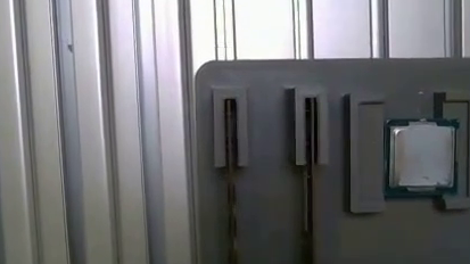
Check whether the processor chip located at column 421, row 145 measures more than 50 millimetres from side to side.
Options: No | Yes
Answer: No
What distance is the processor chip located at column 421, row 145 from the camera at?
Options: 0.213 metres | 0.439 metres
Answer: 0.213 metres
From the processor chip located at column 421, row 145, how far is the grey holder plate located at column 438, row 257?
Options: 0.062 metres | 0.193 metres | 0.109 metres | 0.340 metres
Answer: 0.062 metres
